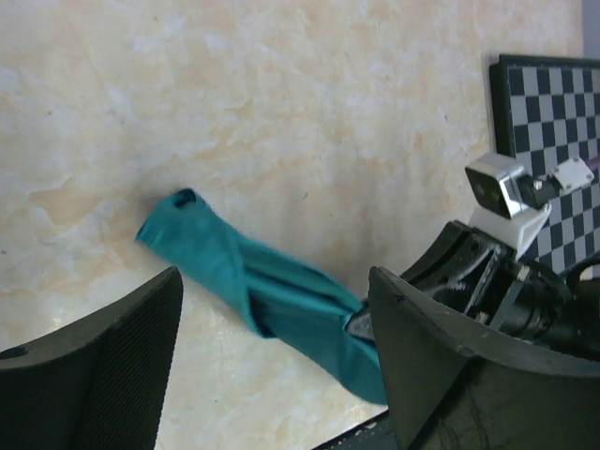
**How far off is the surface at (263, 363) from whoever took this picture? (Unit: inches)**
13.4 in

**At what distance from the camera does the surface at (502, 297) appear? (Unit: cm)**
30.1 cm

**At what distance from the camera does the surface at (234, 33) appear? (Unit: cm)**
31.9 cm

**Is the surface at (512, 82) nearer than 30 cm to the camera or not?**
no

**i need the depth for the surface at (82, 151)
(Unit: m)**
0.256 m

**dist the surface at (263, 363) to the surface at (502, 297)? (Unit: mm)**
191 mm

